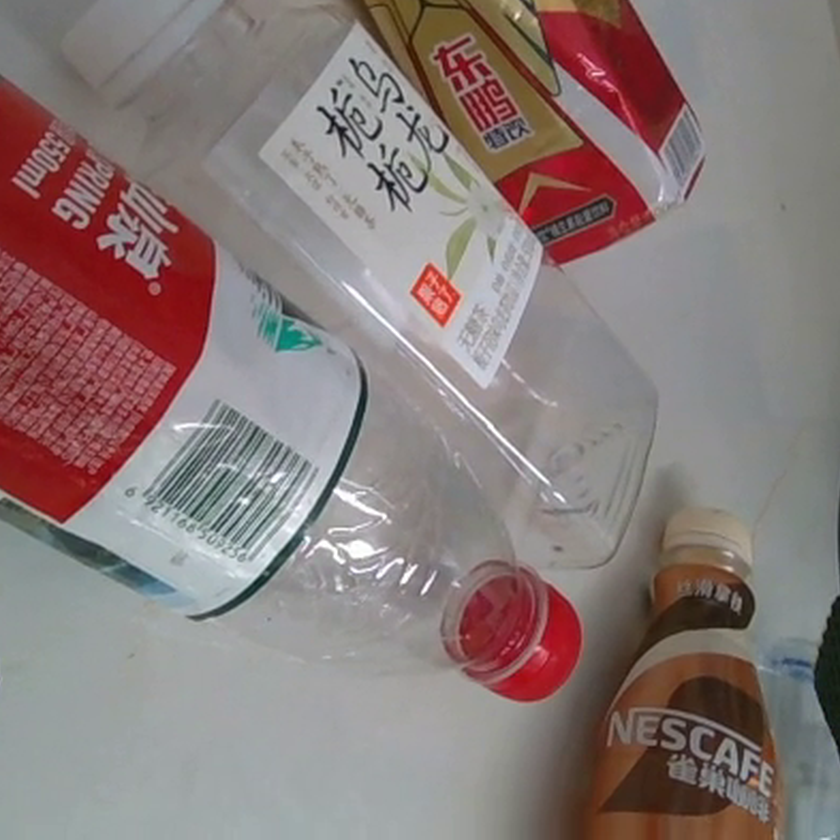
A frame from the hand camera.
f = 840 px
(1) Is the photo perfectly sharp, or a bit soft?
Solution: A bit soft and grainy
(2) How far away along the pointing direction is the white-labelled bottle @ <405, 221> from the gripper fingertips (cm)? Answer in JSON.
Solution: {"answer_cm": 12.0}
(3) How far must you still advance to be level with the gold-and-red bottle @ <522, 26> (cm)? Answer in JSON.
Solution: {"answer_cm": 18.4}
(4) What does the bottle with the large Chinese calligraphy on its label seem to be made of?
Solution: It seems to be made of clear plastic.
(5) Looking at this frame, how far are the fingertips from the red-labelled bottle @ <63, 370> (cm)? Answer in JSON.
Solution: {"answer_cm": 7.1}
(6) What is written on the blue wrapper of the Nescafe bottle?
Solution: Its wrapper is brown, not blue; it reads NESCAFE with Chinese characters.
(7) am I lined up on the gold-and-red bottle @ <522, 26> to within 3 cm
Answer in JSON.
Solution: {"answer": false}
